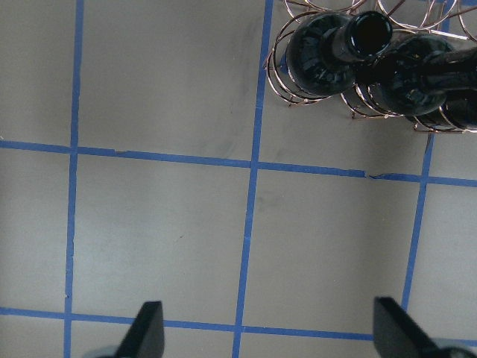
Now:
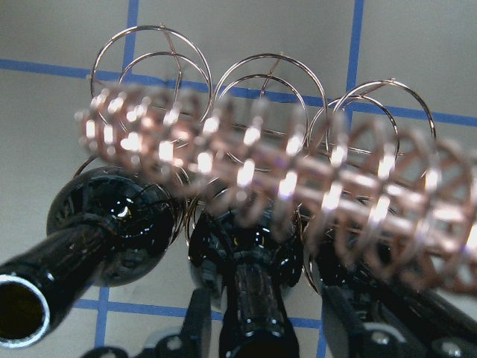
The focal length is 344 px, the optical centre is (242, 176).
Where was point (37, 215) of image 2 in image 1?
[204, 94]
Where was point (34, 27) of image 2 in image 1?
out of view
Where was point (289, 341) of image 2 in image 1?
out of view
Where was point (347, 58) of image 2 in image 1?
out of view
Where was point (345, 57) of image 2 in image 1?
out of view
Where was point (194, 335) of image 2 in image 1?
on the gripper
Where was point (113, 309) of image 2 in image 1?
[262, 167]
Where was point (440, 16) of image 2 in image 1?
out of view
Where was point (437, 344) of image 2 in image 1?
on the gripper
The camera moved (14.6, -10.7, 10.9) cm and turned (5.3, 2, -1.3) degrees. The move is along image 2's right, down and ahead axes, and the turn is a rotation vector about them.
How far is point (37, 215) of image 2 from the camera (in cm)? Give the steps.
Match in image 1: (204, 94)
Lens distortion: small
Corrected for the turn = (204, 94) rotated by (-5.3, -2, 1.3) degrees = (194, 126)
Parallax in x = 194 - 37 = 157 px
Pixels from centre = 194 - 242 = -48 px
Depth = (focal length × move right - pixels from centre × move ahead) / parallax = (344 × 14.6 - (-48) × 10.9) / 157 = (5022.4 - (-523.2)) / 157 = 5545.6 / 157 = 35.3 cm
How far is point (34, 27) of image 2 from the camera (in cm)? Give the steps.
Match in image 1: out of view, so can't triangulate
Estimated depth ≈ 34.6 cm
